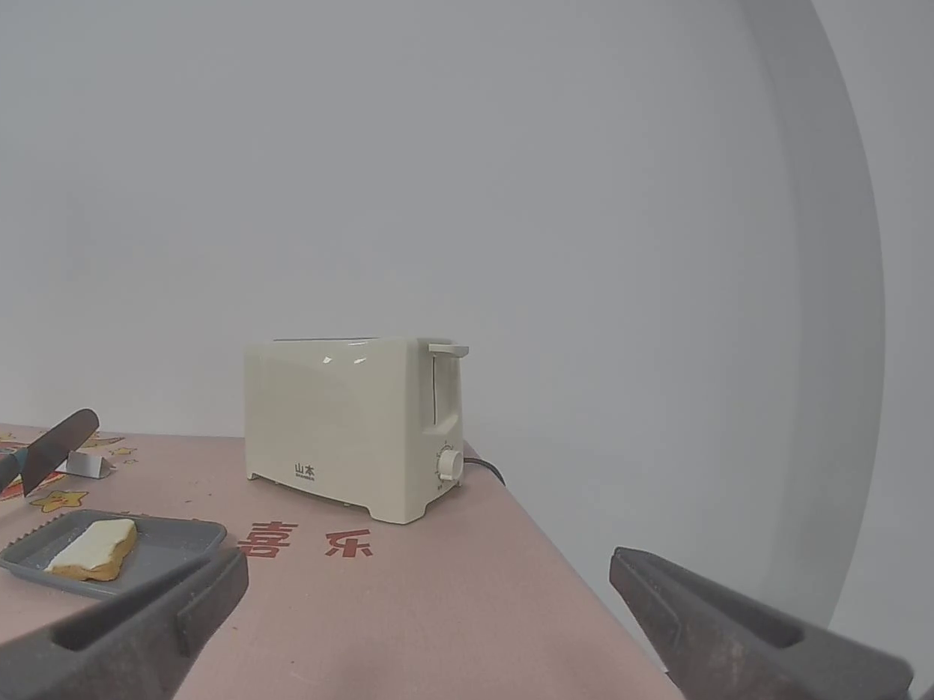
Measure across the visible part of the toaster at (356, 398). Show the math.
Physical size ≈ 14.9 cm
Endpoints: (356, 339), (356, 504)
Apparent size = 504 - 339 = 165 px
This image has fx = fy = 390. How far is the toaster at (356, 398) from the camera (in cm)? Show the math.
Distance from the camera = focal length * physical size / apparent size = 390 * 14.9 / 165 = 35.2 cm
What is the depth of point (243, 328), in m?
0.608
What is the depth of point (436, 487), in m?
0.353
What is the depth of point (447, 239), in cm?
63.8
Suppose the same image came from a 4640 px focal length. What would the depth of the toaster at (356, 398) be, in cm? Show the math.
Distance from the camera = focal length * physical size / apparent size = 4640 * 14.9 / 165 = 419.0 cm
